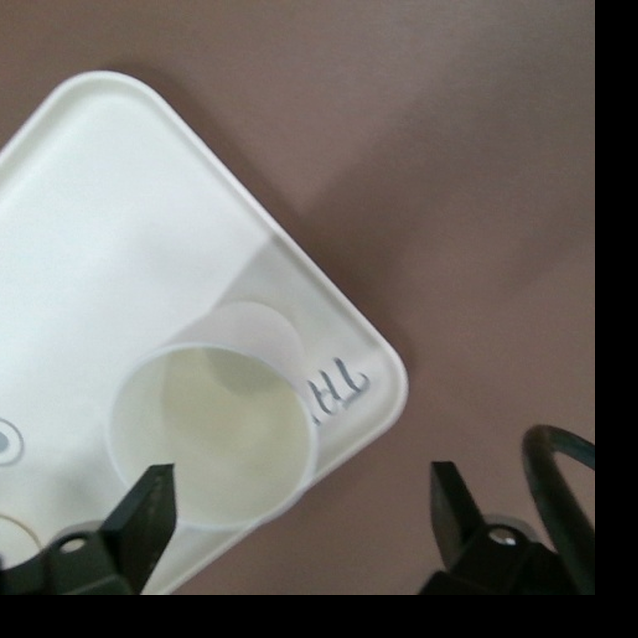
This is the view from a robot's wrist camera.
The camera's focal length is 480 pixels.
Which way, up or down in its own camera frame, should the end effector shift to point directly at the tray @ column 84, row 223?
Up
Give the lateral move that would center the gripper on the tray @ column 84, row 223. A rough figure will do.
11 cm to the left
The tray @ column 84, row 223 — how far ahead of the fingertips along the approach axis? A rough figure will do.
8 cm
